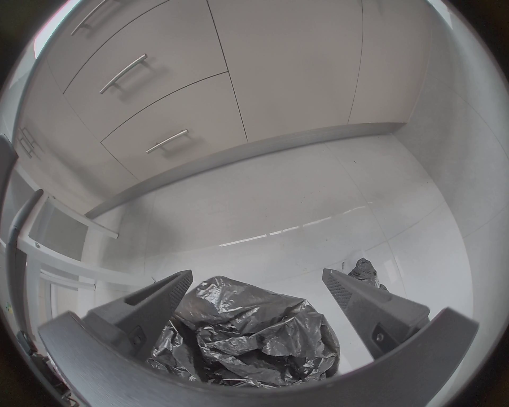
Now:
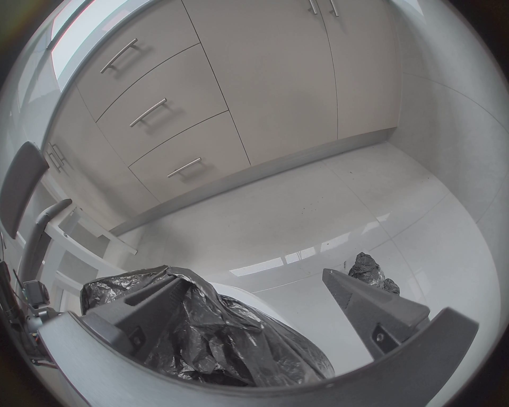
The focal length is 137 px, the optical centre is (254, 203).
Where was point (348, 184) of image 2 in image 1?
[351, 175]
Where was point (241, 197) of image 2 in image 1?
[233, 176]
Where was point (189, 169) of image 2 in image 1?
[173, 142]
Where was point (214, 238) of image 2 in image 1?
[203, 223]
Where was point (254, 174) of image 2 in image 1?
[249, 150]
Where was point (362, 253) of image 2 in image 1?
[363, 259]
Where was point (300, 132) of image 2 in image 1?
[309, 110]
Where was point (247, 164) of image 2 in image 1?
[243, 139]
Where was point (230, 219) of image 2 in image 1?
[220, 201]
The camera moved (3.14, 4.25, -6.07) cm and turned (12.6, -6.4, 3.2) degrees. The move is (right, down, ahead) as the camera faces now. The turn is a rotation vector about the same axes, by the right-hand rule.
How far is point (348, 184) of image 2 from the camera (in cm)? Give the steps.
Match in image 1: (351, 175)
Lens distortion: too large to triangulate
Estimated depth ≈ 45.9 cm
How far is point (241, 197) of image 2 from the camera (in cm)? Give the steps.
Match in image 1: (233, 176)
Lens distortion: small
With the camera's turn undone = (233, 176) rotated by (-12.6, 6.4, -3.2) degrees = (248, 207)
Disparity in y = 207 − 197 = 10 px
Pixels from centre = 207 − 203 = 4 px
Depth = (focal length × move down − pixels from centre × move ahead) ÷ disparity = (137 × 4.25 − 4 × (-6.07)) ÷ 10 = (582.25 − (-24.28)) ÷ 10 = 606.53 ÷ 10 = 60.7 cm
